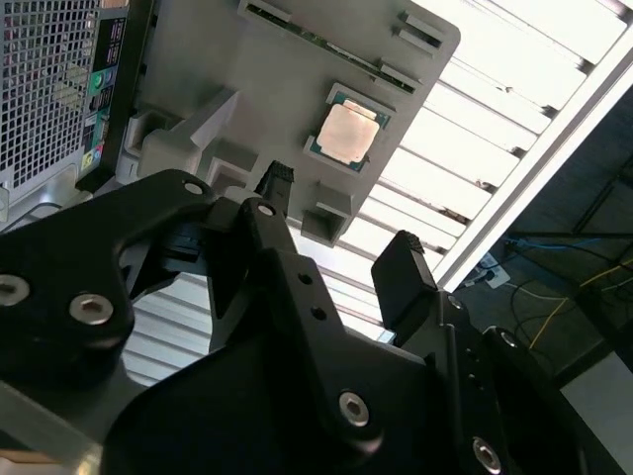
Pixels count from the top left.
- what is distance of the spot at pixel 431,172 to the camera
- 0.362 metres.
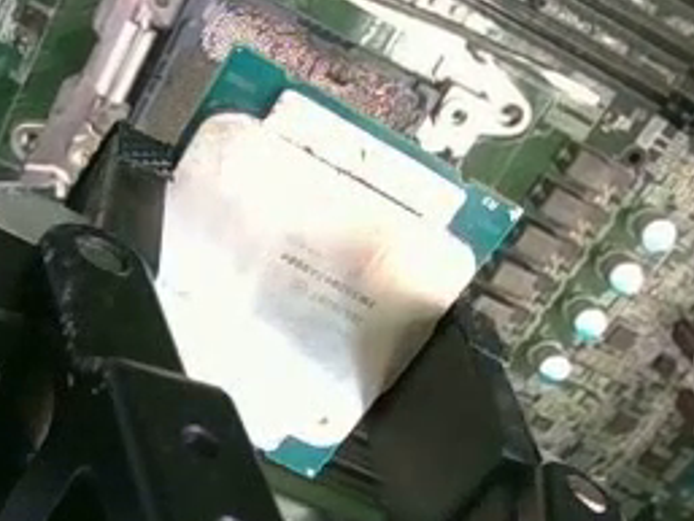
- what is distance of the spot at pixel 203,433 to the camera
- 0.090 metres.
